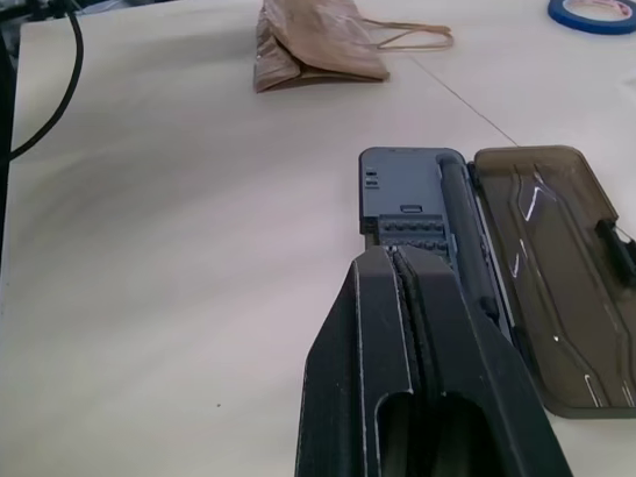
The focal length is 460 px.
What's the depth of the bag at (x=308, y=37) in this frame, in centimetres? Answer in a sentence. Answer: The bag at (x=308, y=37) lies at roughly 46 centimetres from the camera.
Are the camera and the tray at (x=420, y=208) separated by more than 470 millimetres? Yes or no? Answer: No.
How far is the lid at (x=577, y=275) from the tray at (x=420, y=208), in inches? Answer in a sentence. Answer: The tray at (x=420, y=208) lies at a distance from the lid at (x=577, y=275) of about 4 inches.
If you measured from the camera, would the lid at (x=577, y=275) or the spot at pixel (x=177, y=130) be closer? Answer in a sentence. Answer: Comparing the lid at (x=577, y=275) and the spot at pixel (x=177, y=130), the smaller distance from the camera belongs to the lid at (x=577, y=275).
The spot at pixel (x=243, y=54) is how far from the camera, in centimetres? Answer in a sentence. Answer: The depth of the spot at pixel (x=243, y=54) is 49 centimetres.
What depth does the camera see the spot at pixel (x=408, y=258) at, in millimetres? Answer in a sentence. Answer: The estimated depth of the spot at pixel (x=408, y=258) from the camera is 80 millimetres.
